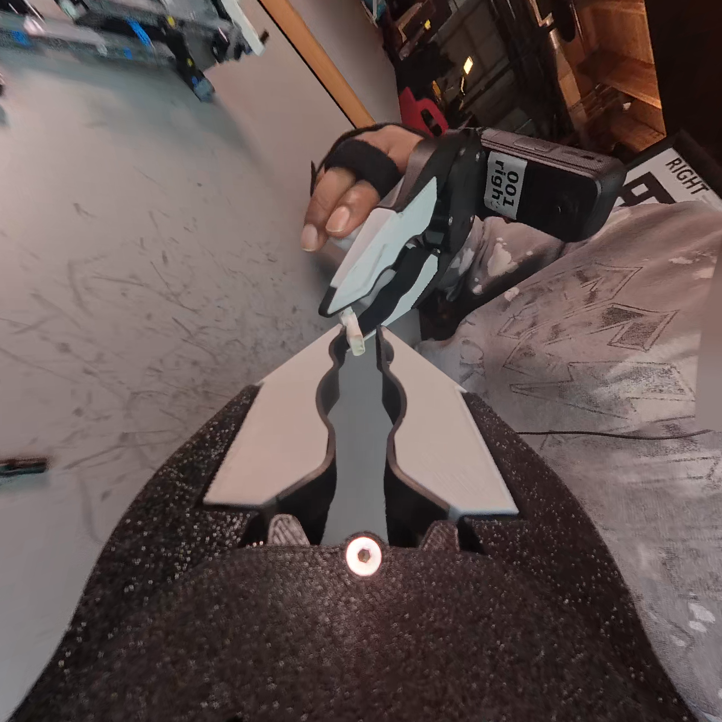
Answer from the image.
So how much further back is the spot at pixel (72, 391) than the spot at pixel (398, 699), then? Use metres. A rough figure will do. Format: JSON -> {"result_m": 0.08}
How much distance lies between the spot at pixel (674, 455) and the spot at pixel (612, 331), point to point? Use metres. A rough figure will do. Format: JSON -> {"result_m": 0.10}
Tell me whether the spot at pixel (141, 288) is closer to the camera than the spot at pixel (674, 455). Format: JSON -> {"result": true}
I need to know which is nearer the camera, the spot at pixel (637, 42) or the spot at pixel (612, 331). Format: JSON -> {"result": "spot at pixel (612, 331)"}
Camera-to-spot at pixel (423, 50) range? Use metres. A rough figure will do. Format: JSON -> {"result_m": 2.88}
